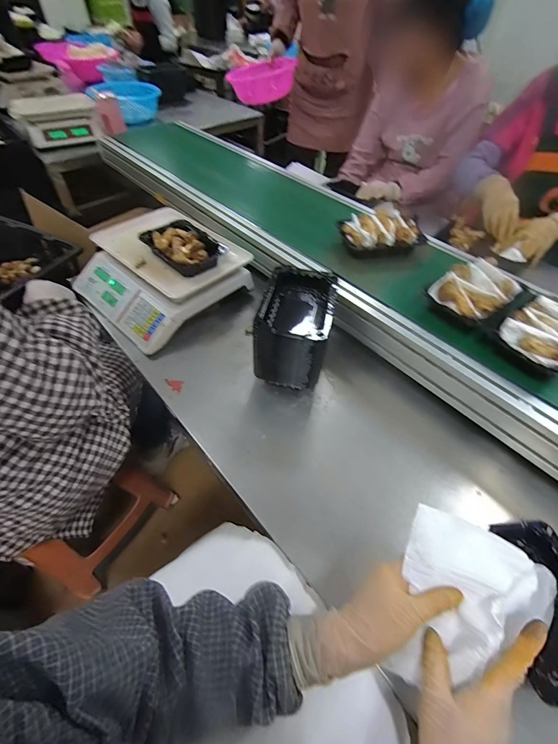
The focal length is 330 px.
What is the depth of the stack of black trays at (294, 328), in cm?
65.6
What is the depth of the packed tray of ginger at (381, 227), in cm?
76.4
